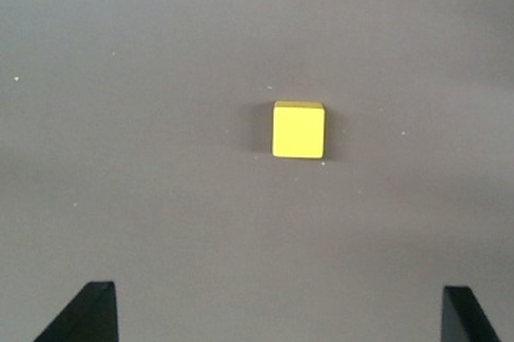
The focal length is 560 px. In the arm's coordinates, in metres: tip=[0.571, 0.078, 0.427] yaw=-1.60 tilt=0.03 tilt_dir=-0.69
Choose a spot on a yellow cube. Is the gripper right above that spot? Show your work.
Yellow cube: pixel (297, 120)
Where the gripper would land: (300, 122)
Gap right in the picture ≈ -0.003 m
Gap up in the picture ≈ 0.002 m
Picture right, in the arm's axes = (cos(yaw), sin(yaw)) = (cos(-1.60), sin(-1.60)) = (-0.029, -1.000)
Picture up, in the arm's axes = (-sin(yaw), cos(yaw)) = (1.000, -0.029)
Move = gap right * picture right + gap up * picture up = -0.003 * (-0.029, -1.000) + 0.002 * (1.000, -0.029) = (0.002, 0.003) m
Goal = tip + move = (0.571, 0.078) + (0.002, 0.003) = (0.573, 0.081) m
Distance to move = sqrt(0.002^2 + 0.003^2) = 0.004 m
Lined up (within 0.02 m)? 0.004 < 0.02, so yes
